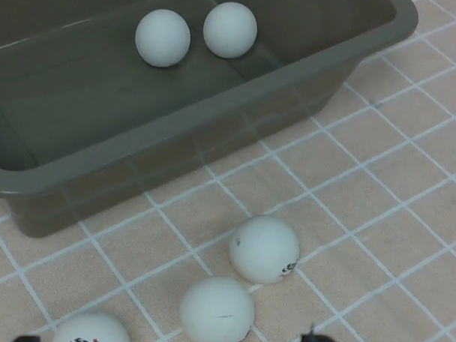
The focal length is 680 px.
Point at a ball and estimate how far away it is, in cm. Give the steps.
Pixel: (217, 309)
Edges: (190, 339), (243, 286)
Size in the image = √((243 − 190)² + (339 − 286)²) = 75 px
Real size ≈ 3.9 cm
Depth = focal length × real size / size in the image = 680 × 3.9 / 75 = 35.4 cm
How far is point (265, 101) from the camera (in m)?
0.37
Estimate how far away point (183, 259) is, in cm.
40.0
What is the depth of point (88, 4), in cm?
52.0
